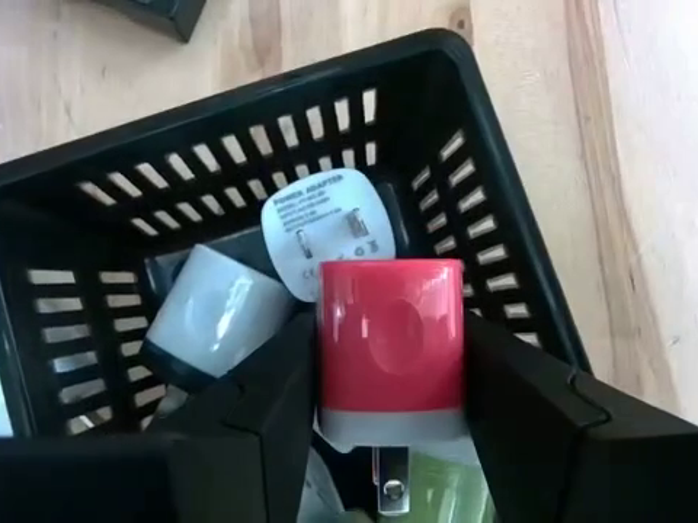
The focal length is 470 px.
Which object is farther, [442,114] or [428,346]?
[442,114]

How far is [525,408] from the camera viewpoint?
70 millimetres

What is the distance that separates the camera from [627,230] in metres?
0.152

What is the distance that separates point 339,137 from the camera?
122 mm

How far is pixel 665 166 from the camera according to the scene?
15.4 centimetres

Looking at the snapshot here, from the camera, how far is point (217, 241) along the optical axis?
149mm

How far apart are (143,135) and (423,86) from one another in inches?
2.50

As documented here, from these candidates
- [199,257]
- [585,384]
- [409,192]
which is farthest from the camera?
[409,192]

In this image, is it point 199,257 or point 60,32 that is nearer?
point 199,257

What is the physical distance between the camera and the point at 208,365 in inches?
4.58

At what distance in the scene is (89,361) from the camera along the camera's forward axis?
117mm

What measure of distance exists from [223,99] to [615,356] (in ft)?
0.449

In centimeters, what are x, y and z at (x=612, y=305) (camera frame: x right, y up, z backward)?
(8.4, -1.4, -14.9)

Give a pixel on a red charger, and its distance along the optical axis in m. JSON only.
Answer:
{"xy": [391, 349], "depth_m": 0.087}

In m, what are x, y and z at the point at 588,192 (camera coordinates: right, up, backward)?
(0.078, 0.023, -0.153)

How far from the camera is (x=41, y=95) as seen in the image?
156mm

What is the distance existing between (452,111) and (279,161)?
0.046m

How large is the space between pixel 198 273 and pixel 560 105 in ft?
0.416

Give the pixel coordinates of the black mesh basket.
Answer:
[499, 276]

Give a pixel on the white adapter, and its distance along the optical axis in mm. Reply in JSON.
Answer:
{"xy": [329, 230], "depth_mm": 113}
